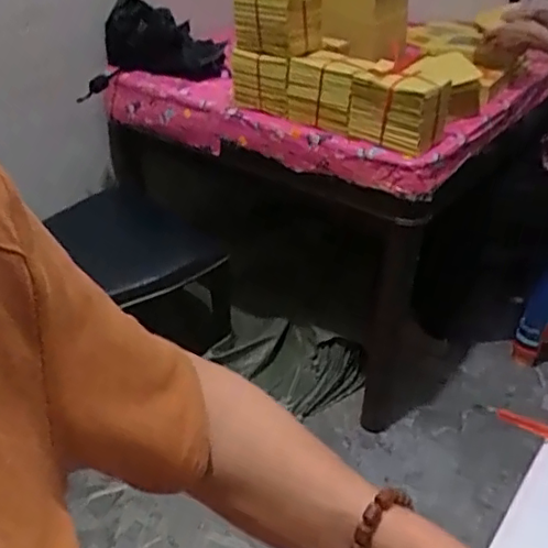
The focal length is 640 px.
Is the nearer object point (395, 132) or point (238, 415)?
point (238, 415)

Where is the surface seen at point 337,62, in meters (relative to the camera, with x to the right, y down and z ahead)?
(0.135, -0.454, 1.360)

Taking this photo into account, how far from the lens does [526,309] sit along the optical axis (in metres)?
2.096

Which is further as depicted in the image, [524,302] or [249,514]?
[524,302]

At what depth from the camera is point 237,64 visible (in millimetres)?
1546

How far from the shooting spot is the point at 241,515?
36.2cm

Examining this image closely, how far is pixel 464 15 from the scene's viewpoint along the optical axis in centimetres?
228.5

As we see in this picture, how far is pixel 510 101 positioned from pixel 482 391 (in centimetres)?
86.4

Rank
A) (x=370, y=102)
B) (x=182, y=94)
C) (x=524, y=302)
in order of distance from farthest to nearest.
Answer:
1. (x=524, y=302)
2. (x=182, y=94)
3. (x=370, y=102)

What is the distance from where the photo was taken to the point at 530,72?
1751 mm

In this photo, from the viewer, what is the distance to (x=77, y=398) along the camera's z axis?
259 mm

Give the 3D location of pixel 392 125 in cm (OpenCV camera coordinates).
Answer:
(24.6, -30.9, 133.6)

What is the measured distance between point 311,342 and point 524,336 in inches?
27.48

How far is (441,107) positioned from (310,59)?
0.990ft

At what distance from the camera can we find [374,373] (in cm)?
220.0

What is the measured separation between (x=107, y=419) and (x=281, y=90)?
130.2 cm

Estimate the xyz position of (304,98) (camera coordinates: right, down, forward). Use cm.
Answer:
(6.8, -39.6, 143.5)

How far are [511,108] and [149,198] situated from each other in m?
1.027

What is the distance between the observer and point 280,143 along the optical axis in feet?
4.927

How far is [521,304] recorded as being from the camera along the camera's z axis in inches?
83.51

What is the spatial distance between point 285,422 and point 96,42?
66.69 inches

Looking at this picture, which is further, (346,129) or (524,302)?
(524,302)

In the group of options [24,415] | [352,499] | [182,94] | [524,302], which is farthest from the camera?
[524,302]
